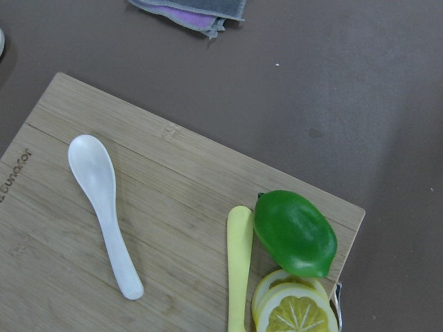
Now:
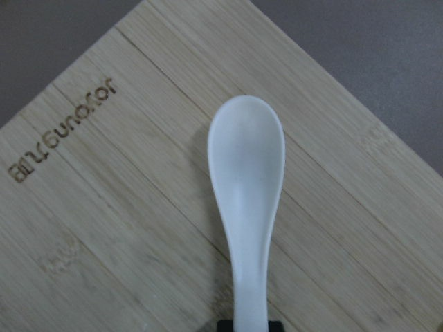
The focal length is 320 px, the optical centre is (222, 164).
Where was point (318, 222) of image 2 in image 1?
[147, 185]
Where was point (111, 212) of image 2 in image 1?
[40, 215]
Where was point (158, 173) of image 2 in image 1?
[60, 188]
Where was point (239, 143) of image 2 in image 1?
[90, 157]
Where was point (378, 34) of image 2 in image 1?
[167, 76]
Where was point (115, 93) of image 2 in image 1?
[31, 154]
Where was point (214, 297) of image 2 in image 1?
[101, 242]
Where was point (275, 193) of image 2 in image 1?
[113, 175]
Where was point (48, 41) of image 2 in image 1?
out of view
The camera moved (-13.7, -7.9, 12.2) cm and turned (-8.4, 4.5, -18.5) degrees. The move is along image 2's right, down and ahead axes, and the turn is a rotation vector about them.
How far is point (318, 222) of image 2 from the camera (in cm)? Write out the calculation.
Match in image 1: (147, 185)
Lens distortion: small
Without the rotation = (147, 185) rotated by (8.4, -4.5, 18.5) degrees = (124, 109)
Shift in x = 124 - 318 = -194 px
Pixels from centre = 124 - 222 = -98 px
Depth = (focal length * move right - pixels from centre * move ahead) / shift = (320 * (-13.7) - (-98) * 12.2) / (-194) = (-4384 - (-1195.6)) / (-194) = -3188.4 / (-194) = 16.4 cm
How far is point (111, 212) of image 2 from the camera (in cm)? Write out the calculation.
Match in image 1: (40, 215)
Lens distortion: small
Without the rotation = (40, 215) rotated by (8.4, -4.5, 18.5) degrees = (6, 102)
Shift in y = 102 - 212 = -110 px
Pixels from centre = 102 - 164 = -62 px
Depth = (focal length * move down - pixels from centre * move ahead) / shift = (320 * (-7.9) - (-62) * 12.2) / (-110) = (-2528 - (-756.4)) / (-110) = -1771.6 / (-110) = 16.1 cm
